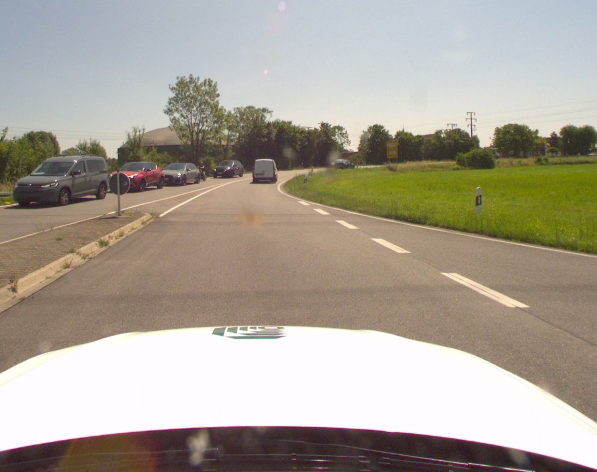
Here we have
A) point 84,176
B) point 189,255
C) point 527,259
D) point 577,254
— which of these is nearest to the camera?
point 189,255

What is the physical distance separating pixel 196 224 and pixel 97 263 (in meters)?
4.33

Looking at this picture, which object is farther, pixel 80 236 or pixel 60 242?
pixel 80 236

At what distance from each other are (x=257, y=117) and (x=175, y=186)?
3394 centimetres

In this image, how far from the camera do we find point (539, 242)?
9.44 metres

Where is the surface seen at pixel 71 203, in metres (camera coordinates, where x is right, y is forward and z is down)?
(-8.59, 15.71, -1.13)

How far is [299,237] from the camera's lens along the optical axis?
927 centimetres

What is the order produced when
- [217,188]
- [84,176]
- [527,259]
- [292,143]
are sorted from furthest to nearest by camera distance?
1. [292,143]
2. [217,188]
3. [84,176]
4. [527,259]

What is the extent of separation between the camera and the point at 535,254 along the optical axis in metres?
8.28

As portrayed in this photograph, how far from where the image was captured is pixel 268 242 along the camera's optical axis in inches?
341

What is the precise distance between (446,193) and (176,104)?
30028mm

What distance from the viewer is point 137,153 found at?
1299 inches

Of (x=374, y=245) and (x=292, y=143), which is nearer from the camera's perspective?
(x=374, y=245)

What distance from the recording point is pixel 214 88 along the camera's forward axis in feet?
147

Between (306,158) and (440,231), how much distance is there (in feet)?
216

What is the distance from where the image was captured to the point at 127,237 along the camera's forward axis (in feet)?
28.6

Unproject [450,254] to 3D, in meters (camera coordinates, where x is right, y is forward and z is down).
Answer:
(2.49, 7.92, 0.26)

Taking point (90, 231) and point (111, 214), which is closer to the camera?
point (90, 231)

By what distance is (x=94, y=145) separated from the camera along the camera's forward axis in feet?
118

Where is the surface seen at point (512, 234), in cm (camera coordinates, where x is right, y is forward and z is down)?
(436, 989, -10)

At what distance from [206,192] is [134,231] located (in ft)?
41.1

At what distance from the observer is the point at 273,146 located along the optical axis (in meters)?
63.4

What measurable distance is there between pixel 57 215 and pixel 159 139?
199ft
